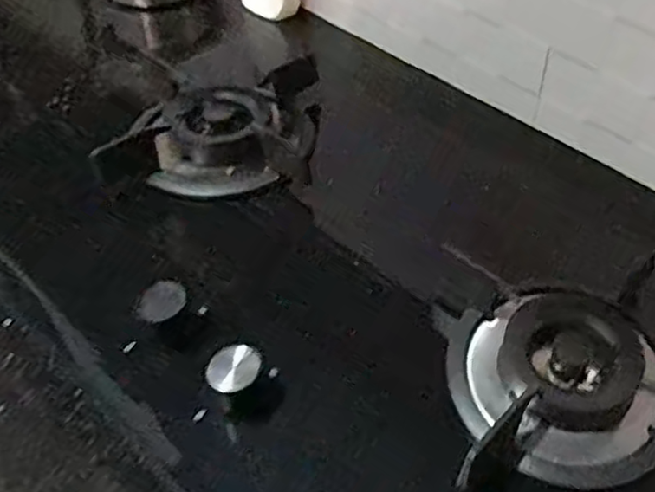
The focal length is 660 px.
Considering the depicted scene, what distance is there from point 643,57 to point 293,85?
1.293 ft

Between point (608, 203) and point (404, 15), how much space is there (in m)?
0.399

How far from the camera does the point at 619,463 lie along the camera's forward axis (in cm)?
44.9

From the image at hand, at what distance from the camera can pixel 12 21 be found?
140.8 centimetres

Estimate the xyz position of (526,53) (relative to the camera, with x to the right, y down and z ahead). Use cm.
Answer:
(23.3, -22.6, 73.2)

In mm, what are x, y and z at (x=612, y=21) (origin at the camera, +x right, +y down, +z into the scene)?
(286, -227, 612)

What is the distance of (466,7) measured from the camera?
79.4 cm

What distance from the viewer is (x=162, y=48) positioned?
1.058 metres

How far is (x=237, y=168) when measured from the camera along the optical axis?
707 mm

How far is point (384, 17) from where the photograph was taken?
35.32 inches

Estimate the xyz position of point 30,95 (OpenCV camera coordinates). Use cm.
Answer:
(-61.2, -32.3, 152.7)

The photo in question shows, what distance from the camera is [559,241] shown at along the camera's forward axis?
0.641m

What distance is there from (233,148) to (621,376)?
44.7 centimetres

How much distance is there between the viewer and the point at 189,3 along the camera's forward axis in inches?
41.20

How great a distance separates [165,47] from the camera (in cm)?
105.9

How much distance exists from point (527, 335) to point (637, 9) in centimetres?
34.3
